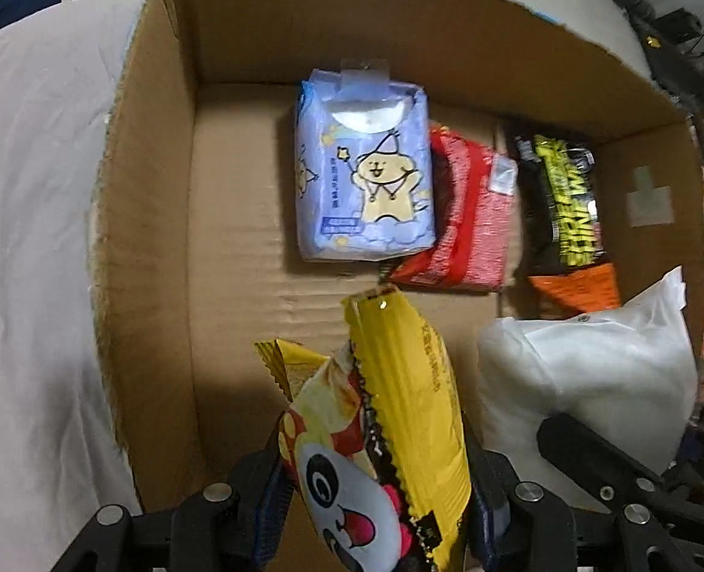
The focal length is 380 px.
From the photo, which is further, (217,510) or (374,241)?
(374,241)

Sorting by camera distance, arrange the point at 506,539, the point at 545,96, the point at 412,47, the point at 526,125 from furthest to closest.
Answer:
the point at 526,125
the point at 545,96
the point at 412,47
the point at 506,539

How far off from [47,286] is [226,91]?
157 millimetres

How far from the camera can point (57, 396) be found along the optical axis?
17.1 cm

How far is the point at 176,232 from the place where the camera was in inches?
6.74

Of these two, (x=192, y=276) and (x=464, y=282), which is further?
(x=464, y=282)

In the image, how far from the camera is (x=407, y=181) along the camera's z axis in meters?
0.19

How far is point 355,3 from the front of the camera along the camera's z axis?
135 mm

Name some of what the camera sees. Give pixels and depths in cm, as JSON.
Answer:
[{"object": "blue tissue pack", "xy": [364, 180], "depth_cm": 18.9}, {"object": "red packet", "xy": [465, 224], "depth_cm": 20.9}, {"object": "open cardboard box", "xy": [146, 247], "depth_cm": 12.9}, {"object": "yellow snack bag", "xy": [385, 431], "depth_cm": 6.5}]

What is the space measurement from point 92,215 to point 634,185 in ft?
1.14

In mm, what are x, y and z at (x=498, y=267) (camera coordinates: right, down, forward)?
(91, -12, 224)

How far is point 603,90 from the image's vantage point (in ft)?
0.60

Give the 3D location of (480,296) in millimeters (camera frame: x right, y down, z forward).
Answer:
(87, 6, 245)

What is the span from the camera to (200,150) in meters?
0.20

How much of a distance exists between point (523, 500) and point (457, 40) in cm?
20.0

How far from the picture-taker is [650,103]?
180 millimetres

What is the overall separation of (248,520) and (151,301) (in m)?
0.10

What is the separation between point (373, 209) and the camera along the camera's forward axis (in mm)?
190
